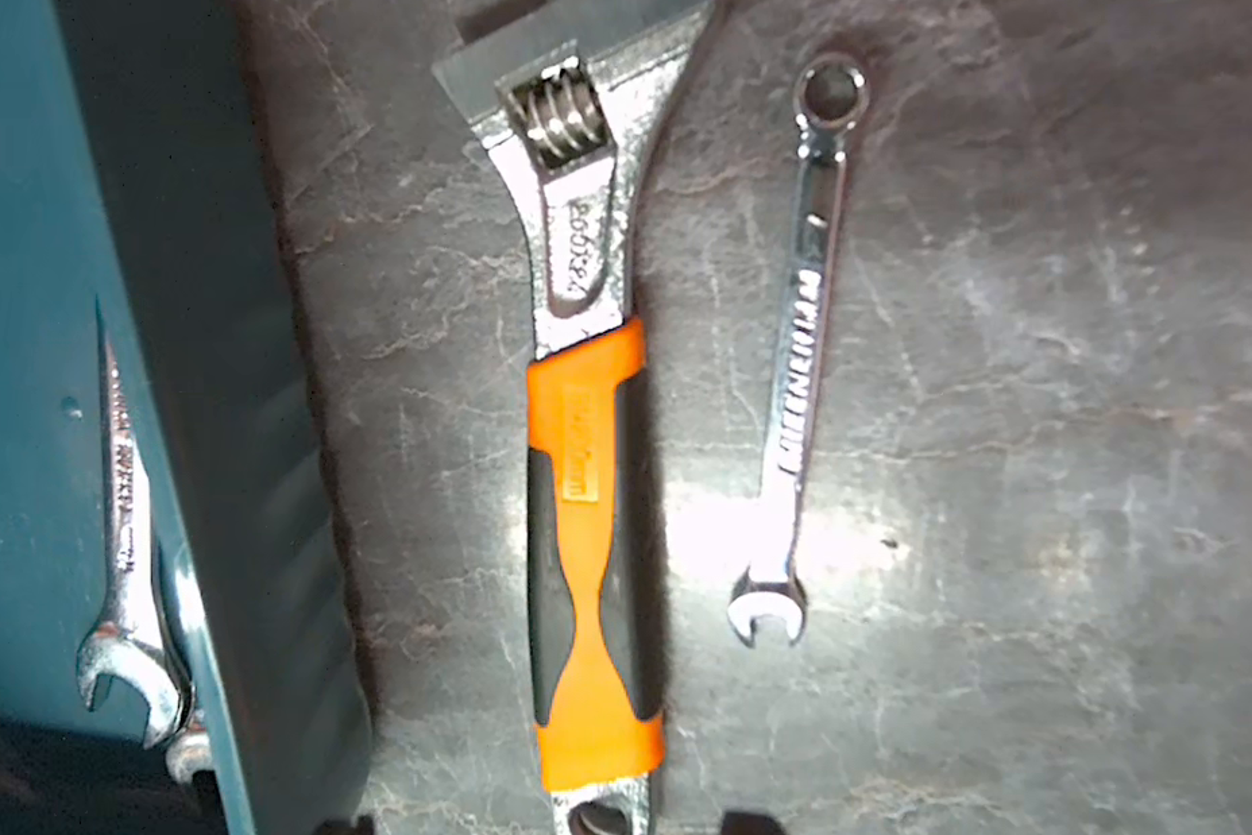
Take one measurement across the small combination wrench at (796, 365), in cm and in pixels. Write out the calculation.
Physical size ≈ 10.5 cm
Opposite edges: (765, 623), (835, 52)
Size in pixels = √((835 − 765)² + (623 − 52)²) = 575 px
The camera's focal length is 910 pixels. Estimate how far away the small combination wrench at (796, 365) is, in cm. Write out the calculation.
Depth = focal length × physical size / size in pixels = 910 × 10.5 / 575 = 16.6 cm
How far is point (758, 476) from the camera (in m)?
0.185
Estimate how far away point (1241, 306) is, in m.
0.153
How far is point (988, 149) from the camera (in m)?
0.157
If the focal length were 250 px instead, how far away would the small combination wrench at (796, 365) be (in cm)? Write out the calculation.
Depth = focal length × physical size / size in pixels = 250 × 10.5 / 575 = 4.6 cm
